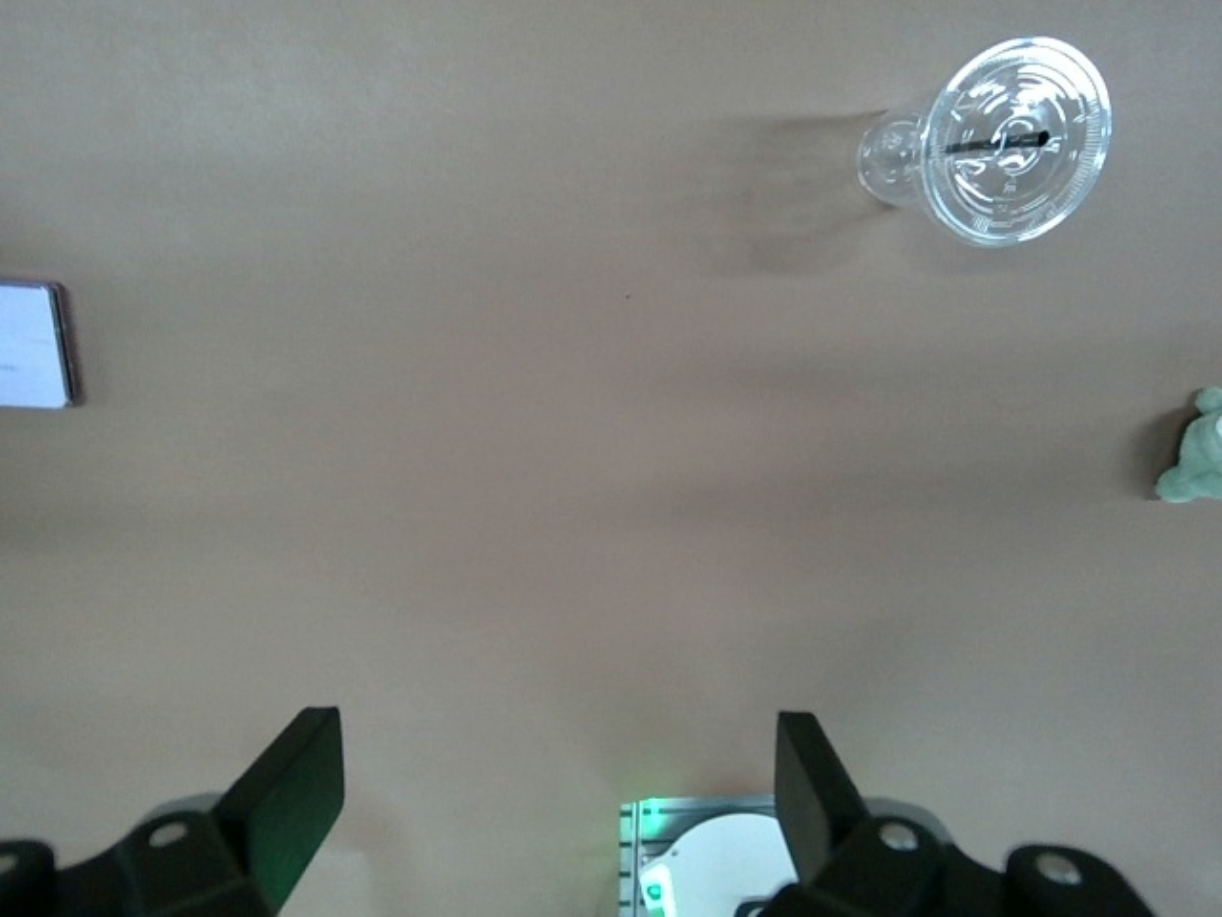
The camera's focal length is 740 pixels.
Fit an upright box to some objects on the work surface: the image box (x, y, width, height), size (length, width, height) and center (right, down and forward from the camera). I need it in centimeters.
- clear glass: [857, 36, 254, 210]; [9.9, 9.2, 14.6]; [20.1, -18.3, 43.7] cm

